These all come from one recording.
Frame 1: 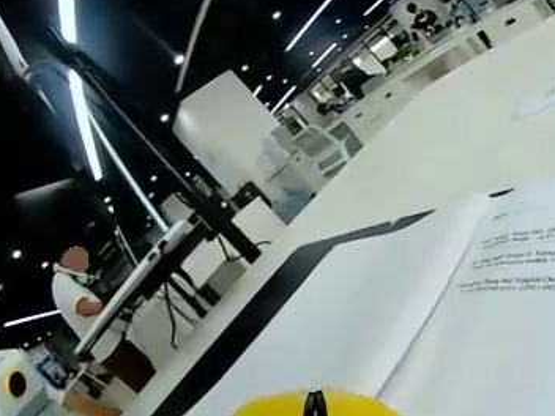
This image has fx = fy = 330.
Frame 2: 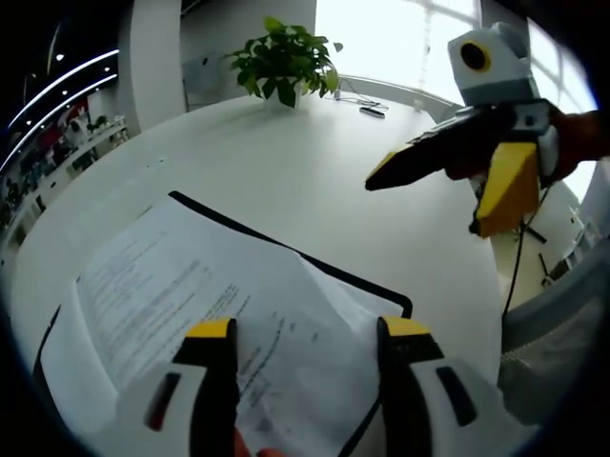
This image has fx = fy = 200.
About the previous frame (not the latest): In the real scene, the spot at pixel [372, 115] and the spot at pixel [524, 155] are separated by 260.1 cm, point to point.
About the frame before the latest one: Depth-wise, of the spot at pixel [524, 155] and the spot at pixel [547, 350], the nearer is the spot at pixel [547, 350].
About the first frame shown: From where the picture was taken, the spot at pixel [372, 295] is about 18.8 cm away.
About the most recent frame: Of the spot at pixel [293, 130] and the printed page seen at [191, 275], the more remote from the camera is the spot at pixel [293, 130].
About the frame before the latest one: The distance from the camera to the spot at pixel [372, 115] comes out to 260.3 cm.
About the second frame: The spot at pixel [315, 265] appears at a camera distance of 16.5 cm.
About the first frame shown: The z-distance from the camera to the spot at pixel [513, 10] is 142.6 cm.
